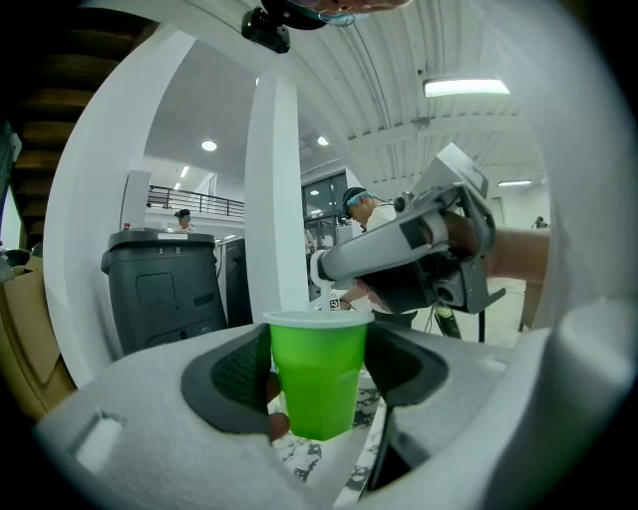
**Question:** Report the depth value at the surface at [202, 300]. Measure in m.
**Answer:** 0.614m.

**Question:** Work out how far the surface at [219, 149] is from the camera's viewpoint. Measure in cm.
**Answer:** 366.2cm.

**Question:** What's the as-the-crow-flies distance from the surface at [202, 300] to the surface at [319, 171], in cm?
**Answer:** 608.9cm.

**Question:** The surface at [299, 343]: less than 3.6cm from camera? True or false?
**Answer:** False.

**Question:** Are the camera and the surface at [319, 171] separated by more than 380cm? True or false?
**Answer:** True.

